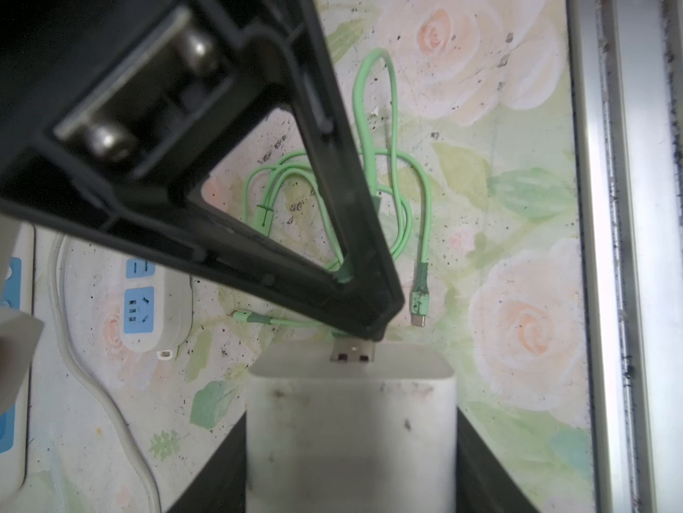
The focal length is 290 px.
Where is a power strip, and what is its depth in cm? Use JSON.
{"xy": [157, 287], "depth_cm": 23.6}
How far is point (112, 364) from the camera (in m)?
0.285
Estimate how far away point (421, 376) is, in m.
0.069
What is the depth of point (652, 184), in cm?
15.8
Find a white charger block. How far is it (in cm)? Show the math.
Location: (353, 424)
Edge pixels: (246, 432), (456, 432)
Apparent span = 456 - 246 = 210 px
True span ≈ 4.9 cm
Distance = focal length * true span / apparent span = 290 * 4.9 / 210 = 6.8 cm
